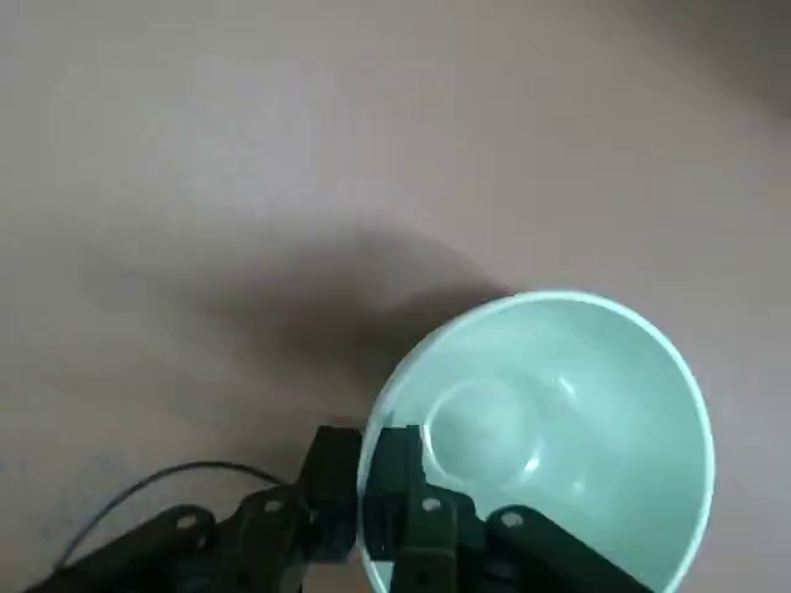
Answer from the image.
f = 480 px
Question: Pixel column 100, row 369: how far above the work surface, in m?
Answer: Approximately 0.000 metres.

